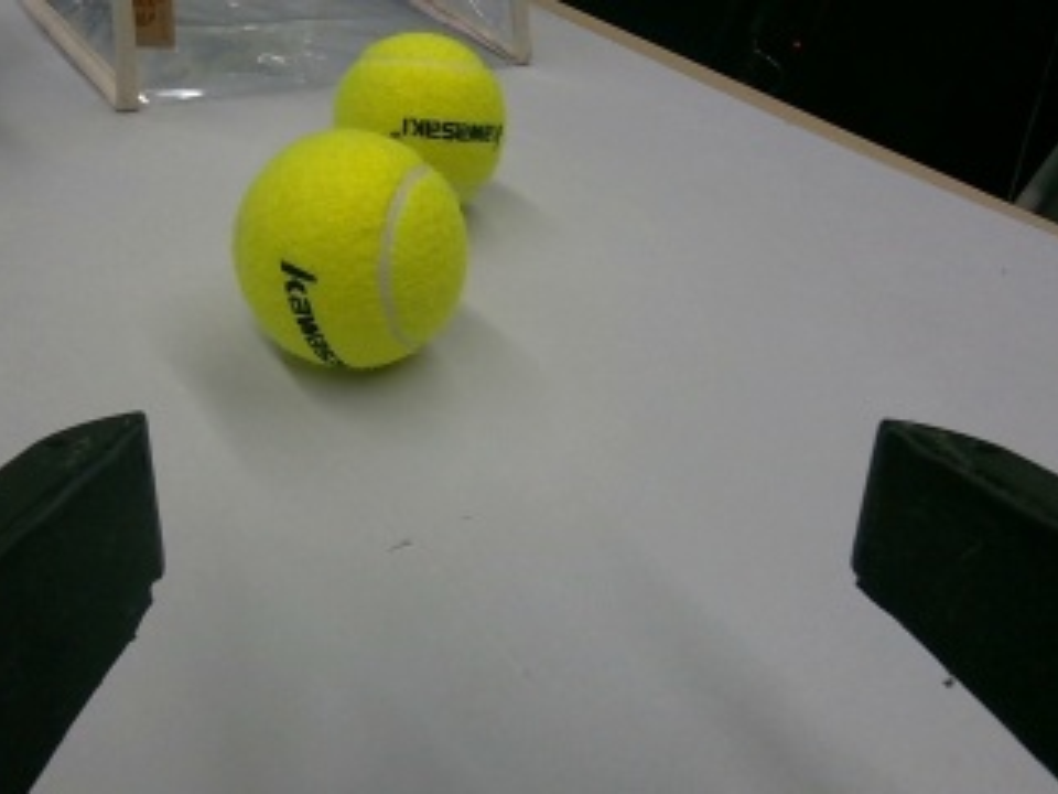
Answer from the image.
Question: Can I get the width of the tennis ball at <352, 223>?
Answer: 6.1 centimetres

